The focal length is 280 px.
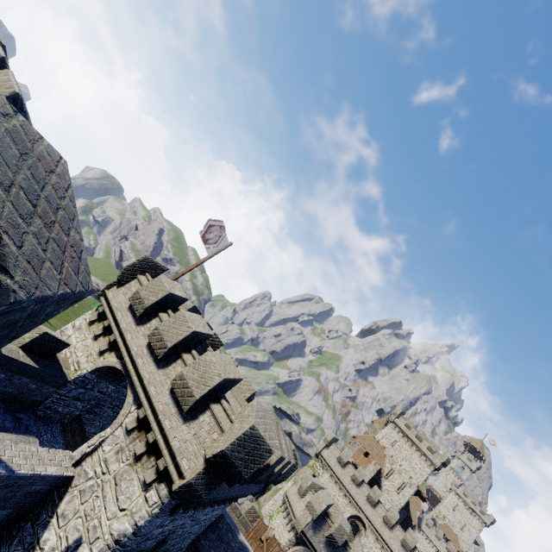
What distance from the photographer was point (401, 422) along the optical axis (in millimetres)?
56188

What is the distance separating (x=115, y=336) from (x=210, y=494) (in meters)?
7.63

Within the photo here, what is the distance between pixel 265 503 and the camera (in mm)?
43469

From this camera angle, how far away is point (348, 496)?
136ft

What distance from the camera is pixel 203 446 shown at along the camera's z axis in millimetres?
9297

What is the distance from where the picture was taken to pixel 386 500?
49.8 m

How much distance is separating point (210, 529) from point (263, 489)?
7957 mm

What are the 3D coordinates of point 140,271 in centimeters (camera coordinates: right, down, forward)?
(-710, -25, 1442)

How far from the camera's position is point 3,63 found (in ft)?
14.3

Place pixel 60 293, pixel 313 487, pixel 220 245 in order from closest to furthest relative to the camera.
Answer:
pixel 60 293 < pixel 220 245 < pixel 313 487

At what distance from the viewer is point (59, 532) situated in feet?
29.0

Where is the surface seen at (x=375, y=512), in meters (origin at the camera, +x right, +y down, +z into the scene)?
(14.35, 34.10, 39.75)

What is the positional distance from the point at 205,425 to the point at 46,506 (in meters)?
5.89

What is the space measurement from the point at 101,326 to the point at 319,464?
44412 mm

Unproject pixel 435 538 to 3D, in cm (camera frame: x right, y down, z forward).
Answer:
(4384, 7196, 7562)

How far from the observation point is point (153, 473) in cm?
934

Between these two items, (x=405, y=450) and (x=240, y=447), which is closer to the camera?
(x=240, y=447)

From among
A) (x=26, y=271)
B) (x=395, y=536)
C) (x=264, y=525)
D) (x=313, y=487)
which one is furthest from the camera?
(x=395, y=536)

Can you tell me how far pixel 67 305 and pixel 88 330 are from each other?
43.6 feet

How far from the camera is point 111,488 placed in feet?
30.7

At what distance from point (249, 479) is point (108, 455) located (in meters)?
5.22

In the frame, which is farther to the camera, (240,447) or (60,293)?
(240,447)

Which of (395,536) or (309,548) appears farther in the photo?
(395,536)
